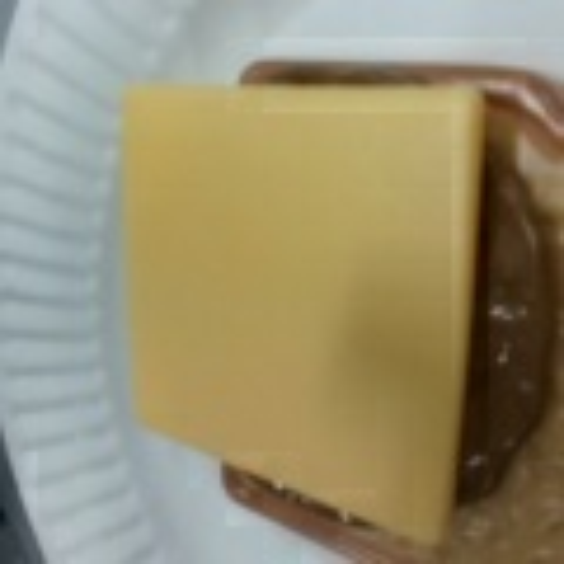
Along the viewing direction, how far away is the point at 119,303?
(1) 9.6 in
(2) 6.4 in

(2) 6.4 in

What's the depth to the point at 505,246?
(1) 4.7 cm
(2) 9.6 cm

(2) 9.6 cm

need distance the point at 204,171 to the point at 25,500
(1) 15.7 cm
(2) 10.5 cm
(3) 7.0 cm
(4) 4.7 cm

(2) 10.5 cm

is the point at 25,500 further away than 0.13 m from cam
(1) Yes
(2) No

(1) Yes

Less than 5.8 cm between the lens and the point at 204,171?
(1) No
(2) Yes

(1) No

